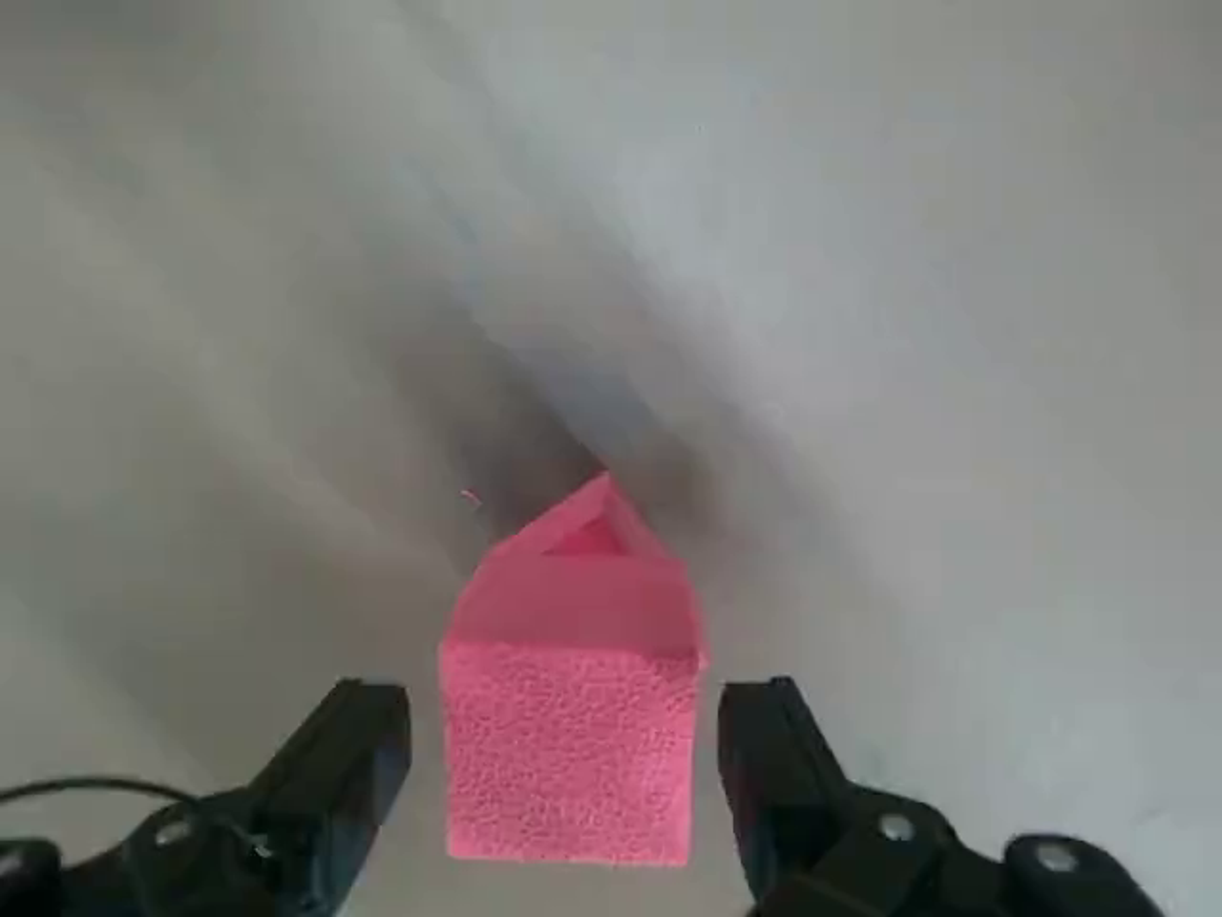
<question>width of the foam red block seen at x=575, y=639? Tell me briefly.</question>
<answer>Maybe 5.9 cm.</answer>
